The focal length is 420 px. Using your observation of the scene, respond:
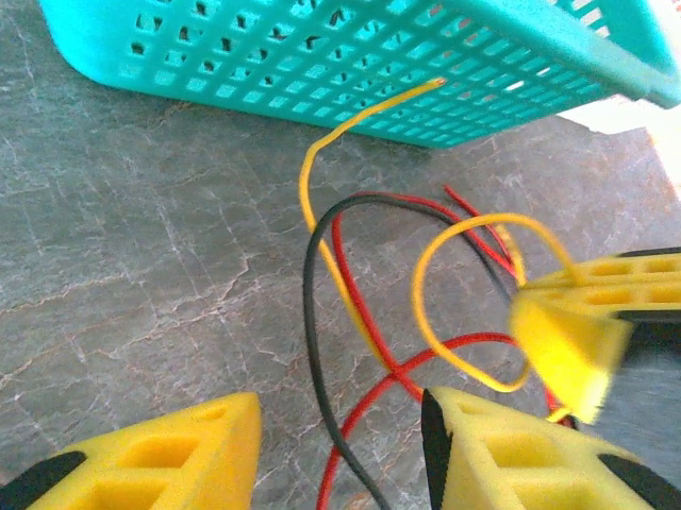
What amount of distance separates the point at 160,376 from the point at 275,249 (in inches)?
2.42

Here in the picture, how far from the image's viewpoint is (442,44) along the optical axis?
12.6cm

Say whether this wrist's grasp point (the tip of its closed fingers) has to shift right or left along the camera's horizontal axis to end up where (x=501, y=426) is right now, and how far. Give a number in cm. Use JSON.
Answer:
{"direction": "right", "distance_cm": 2.7}

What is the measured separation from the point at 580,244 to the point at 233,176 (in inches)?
10.66

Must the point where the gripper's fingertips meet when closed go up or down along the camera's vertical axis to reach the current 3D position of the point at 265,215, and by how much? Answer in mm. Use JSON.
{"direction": "up", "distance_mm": 51}

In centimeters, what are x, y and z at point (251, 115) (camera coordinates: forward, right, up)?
(17.8, -3.6, 6.0)

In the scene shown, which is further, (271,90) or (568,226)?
(568,226)

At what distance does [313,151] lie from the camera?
18.9 cm

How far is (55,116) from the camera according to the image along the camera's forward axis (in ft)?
0.437

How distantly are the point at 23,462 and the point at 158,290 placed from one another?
0.179 ft

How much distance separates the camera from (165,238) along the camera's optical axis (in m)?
0.141

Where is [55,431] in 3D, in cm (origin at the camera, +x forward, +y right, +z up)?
(10.8, -7.3, -4.6)

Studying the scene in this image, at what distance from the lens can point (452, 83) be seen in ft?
0.505

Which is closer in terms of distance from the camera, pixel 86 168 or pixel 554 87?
pixel 86 168

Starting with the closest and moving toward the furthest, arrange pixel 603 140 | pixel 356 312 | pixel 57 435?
1. pixel 57 435
2. pixel 356 312
3. pixel 603 140

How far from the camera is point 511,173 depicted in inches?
11.34

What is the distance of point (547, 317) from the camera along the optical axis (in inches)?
4.81

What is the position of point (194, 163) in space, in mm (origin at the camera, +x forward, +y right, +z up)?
(156, -53, 35)

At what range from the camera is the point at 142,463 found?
71 millimetres

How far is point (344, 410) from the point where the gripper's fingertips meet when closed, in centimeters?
6.8

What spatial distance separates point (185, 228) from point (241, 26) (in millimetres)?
68

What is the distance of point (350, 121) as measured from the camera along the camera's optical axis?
183 millimetres

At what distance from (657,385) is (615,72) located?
0.092 metres

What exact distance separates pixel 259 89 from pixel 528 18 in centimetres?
8.9

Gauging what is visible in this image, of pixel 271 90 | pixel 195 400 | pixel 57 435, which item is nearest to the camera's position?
pixel 57 435

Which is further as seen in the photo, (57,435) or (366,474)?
(366,474)

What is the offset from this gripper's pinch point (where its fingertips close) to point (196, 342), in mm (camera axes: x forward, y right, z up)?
(42, -46, 7)
